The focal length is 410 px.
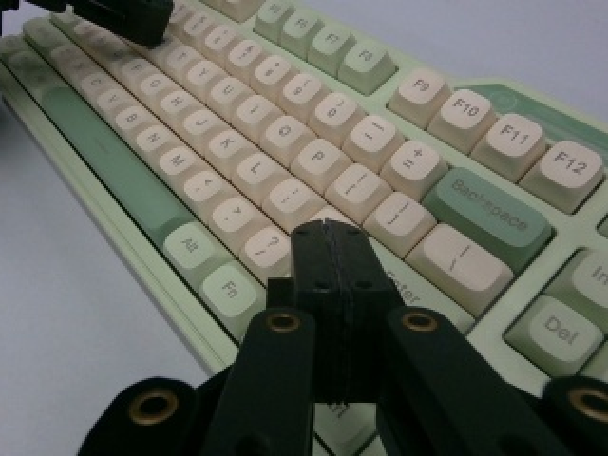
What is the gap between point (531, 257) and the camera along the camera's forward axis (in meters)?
0.128

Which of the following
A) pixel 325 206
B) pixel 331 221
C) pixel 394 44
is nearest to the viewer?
pixel 331 221

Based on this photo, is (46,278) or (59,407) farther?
(46,278)

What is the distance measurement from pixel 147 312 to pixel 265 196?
6.7cm

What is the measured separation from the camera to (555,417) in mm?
56

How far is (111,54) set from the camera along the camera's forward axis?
8.22 inches

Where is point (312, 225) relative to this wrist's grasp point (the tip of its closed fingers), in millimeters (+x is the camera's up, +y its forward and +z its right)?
(9, -4, -2)

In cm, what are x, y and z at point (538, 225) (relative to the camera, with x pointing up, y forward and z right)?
(0.1, 12.5, 7.0)

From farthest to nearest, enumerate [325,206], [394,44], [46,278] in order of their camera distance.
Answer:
[394,44] > [46,278] > [325,206]

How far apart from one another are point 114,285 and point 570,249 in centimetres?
16.7

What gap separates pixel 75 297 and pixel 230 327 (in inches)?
3.28

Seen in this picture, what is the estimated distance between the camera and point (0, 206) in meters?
0.202

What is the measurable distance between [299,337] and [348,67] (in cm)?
13.4

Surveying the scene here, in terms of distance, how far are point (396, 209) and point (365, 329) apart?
2.72 inches

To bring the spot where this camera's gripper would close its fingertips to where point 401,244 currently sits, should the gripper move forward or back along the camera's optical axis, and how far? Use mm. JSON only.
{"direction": "forward", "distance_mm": 21}

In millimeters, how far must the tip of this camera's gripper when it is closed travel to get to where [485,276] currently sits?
49

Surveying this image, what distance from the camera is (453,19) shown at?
0.745ft

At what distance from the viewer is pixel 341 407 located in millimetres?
108

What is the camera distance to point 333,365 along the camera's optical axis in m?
0.077

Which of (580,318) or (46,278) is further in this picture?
(46,278)

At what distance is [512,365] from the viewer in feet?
0.374

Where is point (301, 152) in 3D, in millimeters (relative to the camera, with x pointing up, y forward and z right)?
(29, 157, -1)

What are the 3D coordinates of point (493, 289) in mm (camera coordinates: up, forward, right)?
(-18, 121, 55)

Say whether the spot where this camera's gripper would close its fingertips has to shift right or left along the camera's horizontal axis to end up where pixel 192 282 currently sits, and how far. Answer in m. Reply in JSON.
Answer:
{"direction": "left", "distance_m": 0.042}

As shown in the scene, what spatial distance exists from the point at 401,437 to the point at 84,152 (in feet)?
0.565

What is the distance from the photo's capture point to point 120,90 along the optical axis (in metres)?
0.194

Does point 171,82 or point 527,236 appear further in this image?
point 171,82
